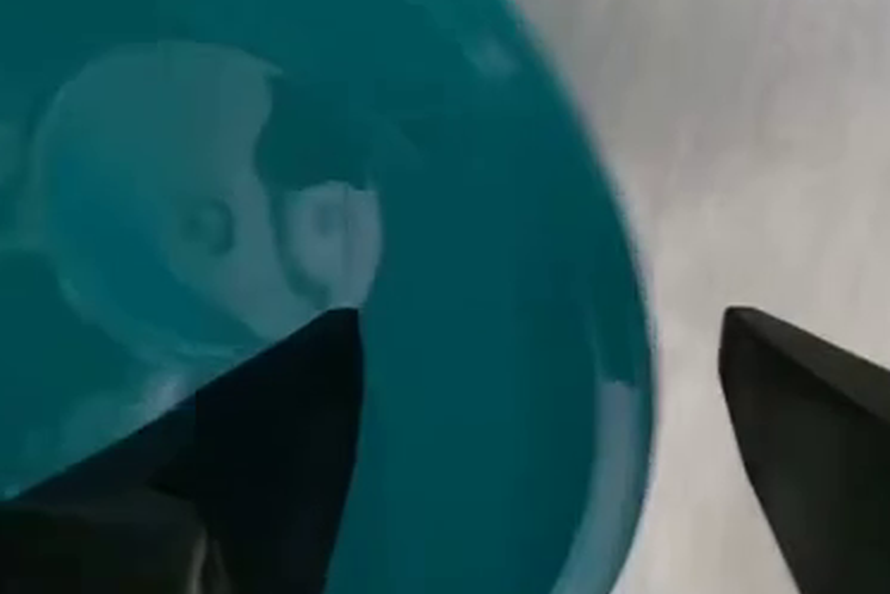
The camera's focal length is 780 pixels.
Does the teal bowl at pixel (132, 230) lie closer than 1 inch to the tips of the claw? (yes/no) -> no
